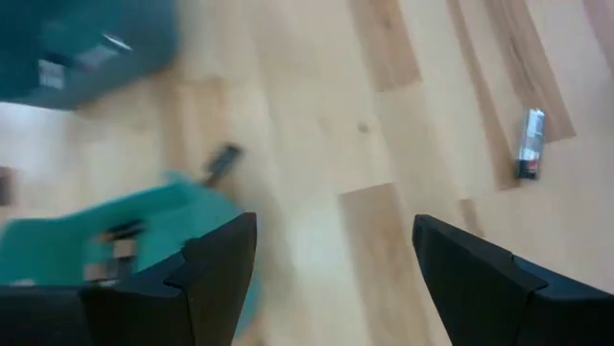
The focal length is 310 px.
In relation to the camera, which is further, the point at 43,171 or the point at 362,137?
the point at 43,171

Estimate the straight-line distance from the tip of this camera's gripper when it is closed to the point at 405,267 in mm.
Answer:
150

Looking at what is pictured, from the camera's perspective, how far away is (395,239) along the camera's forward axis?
0.240 metres

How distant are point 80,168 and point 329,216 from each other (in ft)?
0.917

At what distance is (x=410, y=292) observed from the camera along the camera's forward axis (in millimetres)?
233

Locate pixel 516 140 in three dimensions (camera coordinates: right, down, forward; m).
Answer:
(0.151, -0.026, 0.225)

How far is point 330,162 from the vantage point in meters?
0.261

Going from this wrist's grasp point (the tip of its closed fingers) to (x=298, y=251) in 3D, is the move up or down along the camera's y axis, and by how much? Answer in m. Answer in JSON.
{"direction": "down", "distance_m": 0.043}

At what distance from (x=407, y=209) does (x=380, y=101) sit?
9.0 centimetres

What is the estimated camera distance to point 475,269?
7.3 cm

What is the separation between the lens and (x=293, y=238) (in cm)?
26.2

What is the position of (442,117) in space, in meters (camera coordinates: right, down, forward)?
(0.103, -0.046, 0.241)

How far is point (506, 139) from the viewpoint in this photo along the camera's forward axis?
227 millimetres

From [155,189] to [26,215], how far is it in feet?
0.735

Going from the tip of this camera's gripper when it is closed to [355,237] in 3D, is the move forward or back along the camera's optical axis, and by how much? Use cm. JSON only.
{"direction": "forward", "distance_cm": 13.9}

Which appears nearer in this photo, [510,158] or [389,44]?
[510,158]

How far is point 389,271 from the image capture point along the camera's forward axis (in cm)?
23.9

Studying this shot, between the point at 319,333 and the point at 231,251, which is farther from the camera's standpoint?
the point at 319,333

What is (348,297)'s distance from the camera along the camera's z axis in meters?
0.245

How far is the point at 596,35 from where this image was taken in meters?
0.219

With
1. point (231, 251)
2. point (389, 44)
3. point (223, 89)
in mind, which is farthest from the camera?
point (223, 89)

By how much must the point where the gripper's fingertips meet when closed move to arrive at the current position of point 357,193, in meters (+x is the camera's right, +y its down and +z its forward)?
(0.028, -0.005, 0.142)

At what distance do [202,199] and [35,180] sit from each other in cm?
23.1

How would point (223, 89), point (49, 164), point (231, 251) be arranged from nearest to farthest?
point (231, 251) → point (223, 89) → point (49, 164)

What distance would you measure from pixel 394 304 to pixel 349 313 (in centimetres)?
3.6

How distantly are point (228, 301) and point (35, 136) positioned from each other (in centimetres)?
41.3

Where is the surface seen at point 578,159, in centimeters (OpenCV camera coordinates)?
(18.7, -1.2, 21.4)
